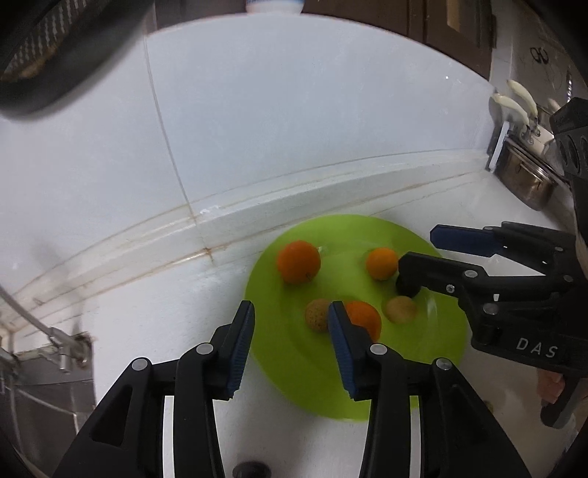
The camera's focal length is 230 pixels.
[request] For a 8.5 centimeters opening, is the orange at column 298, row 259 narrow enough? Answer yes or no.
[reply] yes
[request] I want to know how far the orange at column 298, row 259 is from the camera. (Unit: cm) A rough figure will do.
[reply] 20 centimeters
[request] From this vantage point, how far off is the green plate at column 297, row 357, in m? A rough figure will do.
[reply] 0.17 meters
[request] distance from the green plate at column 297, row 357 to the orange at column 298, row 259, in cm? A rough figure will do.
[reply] 8 centimeters
